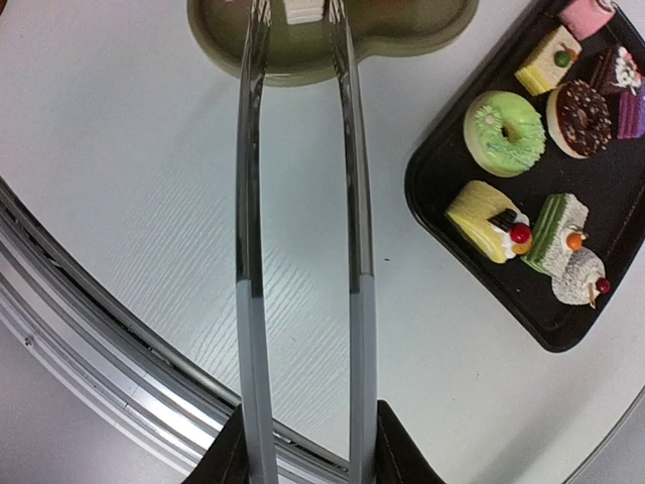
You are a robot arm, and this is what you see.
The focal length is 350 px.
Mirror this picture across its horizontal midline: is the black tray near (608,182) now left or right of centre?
right
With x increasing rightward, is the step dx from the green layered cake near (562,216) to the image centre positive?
no
